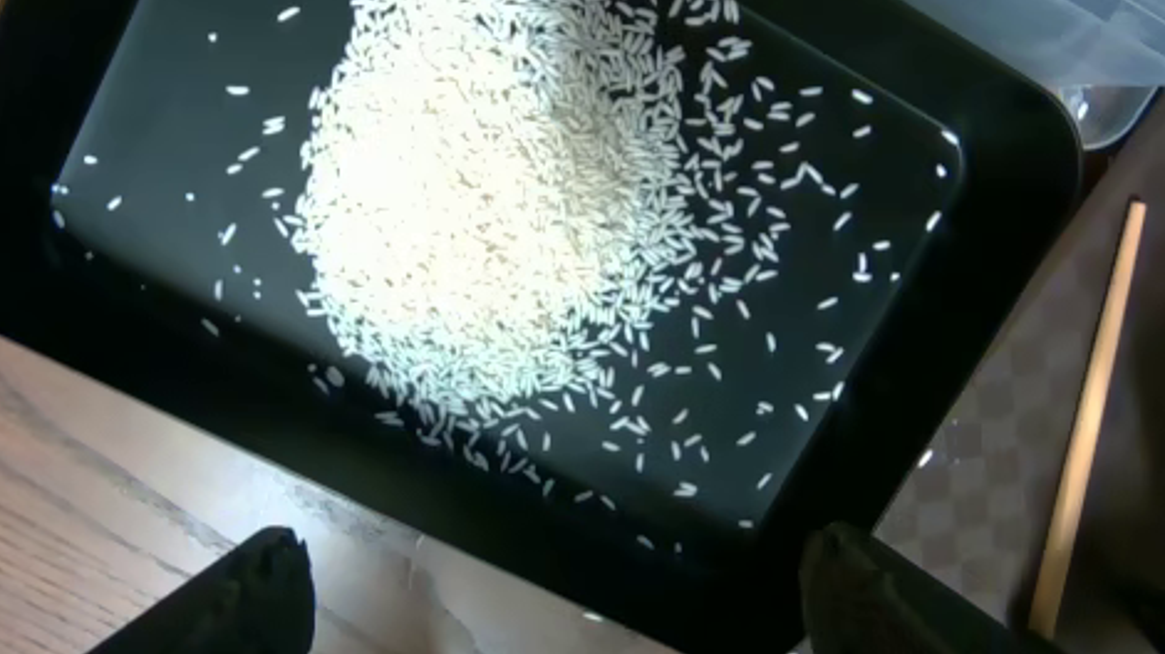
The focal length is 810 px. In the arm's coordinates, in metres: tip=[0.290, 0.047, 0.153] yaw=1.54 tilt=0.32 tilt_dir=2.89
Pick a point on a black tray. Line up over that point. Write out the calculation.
Black tray: pixel (1, 209)
Spot straight below the gripper: (511, 319)
Error right in the image: about -0.146 m
Error up in the image: about 0.035 m
Image right, in the arm's axes = (cos(yaw), sin(yaw)) = (cos(1.54), sin(1.54)) = (0.031, 1.000)
Image up, in the arm's axes = (-sin(yaw), cos(yaw)) = (-1.000, 0.031)
Move = error right * image right + error up * image up = -0.146 * (0.031, 1.000) + 0.035 * (-1.000, 0.031) = (-0.040, -0.145) m
Goal = tip + move = (0.290, 0.047) + (-0.040, -0.145) = (0.250, -0.098) m
Distance to move = sqrt((-0.040)^2 + (-0.145)^2) = 0.150 m
Lined up to begin with (within 0.02 m)? 0.150 >= 0.02, so no
